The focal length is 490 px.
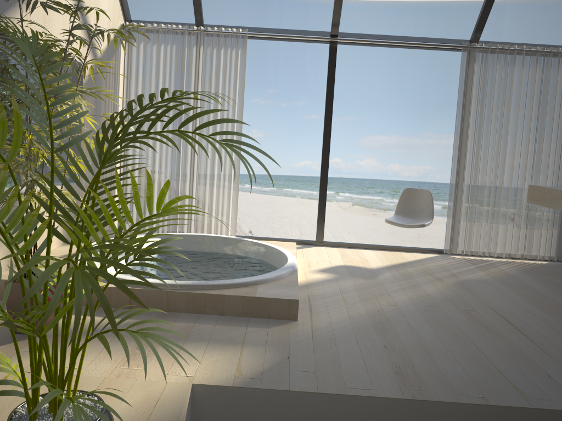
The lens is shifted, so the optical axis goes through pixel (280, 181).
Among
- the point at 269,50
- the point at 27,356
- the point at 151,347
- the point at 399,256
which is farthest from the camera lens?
the point at 269,50

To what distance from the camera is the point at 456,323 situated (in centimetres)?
293

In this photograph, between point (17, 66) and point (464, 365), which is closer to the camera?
point (464, 365)

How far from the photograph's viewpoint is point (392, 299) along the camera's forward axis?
333 cm

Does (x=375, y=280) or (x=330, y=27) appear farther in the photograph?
(x=330, y=27)

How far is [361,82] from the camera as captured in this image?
1491 cm

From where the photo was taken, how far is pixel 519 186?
4.80 m

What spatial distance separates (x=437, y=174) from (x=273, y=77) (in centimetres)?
579

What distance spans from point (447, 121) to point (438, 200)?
7.76 feet

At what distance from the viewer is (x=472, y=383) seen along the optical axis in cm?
216

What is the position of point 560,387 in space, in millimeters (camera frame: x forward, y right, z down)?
(2174, 1249, 925)

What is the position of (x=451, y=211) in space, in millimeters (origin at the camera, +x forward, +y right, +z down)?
(4801, 1689, 302)

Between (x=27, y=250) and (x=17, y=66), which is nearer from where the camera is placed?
(x=27, y=250)

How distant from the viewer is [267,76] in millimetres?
14900

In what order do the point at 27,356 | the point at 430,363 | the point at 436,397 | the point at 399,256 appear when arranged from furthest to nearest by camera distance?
the point at 399,256, the point at 430,363, the point at 27,356, the point at 436,397

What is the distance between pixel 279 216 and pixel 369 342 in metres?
12.7

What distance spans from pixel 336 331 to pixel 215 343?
68 cm

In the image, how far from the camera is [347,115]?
15021 millimetres

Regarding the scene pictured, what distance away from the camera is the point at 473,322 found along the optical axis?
2958mm

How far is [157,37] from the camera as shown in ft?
15.7

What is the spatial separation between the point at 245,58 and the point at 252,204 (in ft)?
34.8

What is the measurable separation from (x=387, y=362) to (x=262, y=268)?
167cm

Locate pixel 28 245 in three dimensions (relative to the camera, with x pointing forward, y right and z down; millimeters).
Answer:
(1190, -619, 157)
